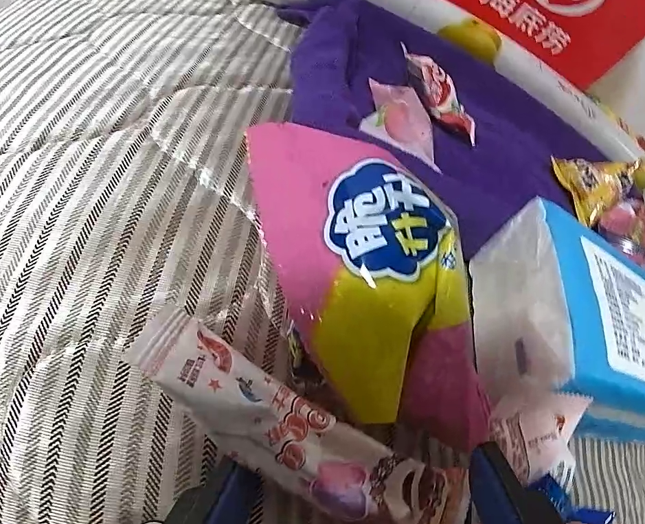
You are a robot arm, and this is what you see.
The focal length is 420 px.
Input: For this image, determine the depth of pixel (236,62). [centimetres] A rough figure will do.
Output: 24 cm
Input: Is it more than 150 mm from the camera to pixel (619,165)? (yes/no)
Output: yes
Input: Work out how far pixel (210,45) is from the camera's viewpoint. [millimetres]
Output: 238 mm
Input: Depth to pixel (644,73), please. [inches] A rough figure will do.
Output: 17 in
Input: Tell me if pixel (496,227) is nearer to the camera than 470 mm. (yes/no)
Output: yes
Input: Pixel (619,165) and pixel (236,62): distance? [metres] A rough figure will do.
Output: 0.32 m
